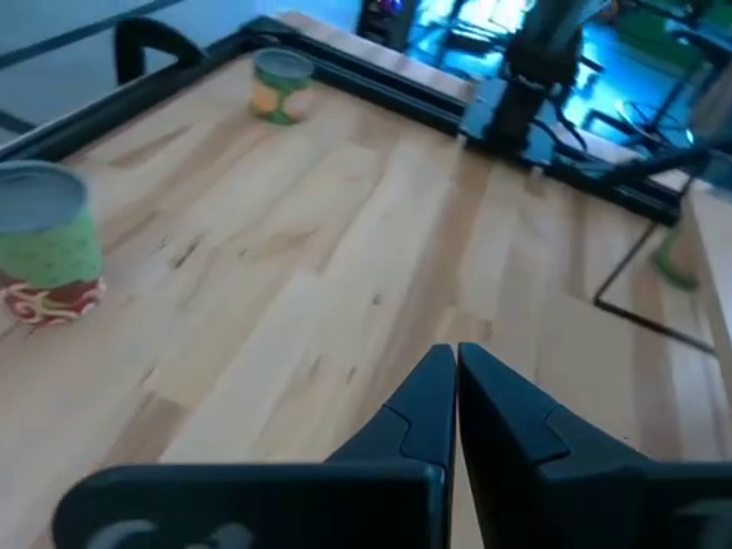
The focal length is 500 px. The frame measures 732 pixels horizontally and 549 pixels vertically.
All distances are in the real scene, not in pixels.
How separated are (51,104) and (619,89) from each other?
3.06 m

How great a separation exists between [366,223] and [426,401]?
1.378ft

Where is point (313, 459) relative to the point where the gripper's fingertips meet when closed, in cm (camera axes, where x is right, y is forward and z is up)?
(-5.3, 21.0, -9.8)

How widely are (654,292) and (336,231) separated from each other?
0.36 meters

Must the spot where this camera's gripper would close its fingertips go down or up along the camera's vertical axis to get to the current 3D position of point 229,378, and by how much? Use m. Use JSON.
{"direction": "down", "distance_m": 0.051}

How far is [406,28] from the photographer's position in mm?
2438

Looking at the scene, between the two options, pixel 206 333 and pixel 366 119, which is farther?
pixel 366 119

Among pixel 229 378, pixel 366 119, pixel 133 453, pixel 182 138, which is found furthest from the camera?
pixel 366 119

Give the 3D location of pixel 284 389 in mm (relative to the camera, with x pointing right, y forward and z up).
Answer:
(-56, 348, -80)

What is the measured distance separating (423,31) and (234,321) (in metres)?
2.84

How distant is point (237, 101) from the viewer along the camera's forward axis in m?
0.59

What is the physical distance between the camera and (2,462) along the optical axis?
0.930 feet

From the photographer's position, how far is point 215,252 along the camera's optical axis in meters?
0.42

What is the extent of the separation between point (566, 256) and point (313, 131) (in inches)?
12.62

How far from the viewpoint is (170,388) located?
33.2cm

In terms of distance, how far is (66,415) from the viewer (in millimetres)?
307

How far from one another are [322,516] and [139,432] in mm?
313

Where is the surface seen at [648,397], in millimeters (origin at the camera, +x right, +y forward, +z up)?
(250, 413, -109)

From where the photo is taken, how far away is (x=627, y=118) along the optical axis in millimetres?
2754

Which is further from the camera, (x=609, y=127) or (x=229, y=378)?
(x=609, y=127)

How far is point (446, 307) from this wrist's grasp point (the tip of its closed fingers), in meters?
0.33

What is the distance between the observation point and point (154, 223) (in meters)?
0.43

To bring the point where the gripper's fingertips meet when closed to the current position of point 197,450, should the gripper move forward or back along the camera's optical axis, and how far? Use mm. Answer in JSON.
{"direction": "forward", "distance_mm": 200}

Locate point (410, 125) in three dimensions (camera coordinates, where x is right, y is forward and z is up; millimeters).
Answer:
(60, 644, 194)

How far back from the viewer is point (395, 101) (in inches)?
25.73

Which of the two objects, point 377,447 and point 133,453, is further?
point 133,453

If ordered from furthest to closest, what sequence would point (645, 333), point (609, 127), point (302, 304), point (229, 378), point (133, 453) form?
point (609, 127), point (645, 333), point (302, 304), point (229, 378), point (133, 453)
